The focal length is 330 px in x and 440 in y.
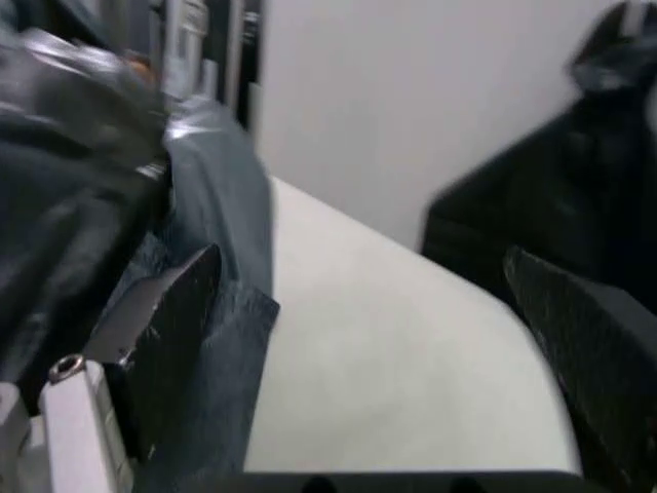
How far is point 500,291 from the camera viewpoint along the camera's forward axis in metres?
0.397

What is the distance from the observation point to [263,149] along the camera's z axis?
2.845 feet
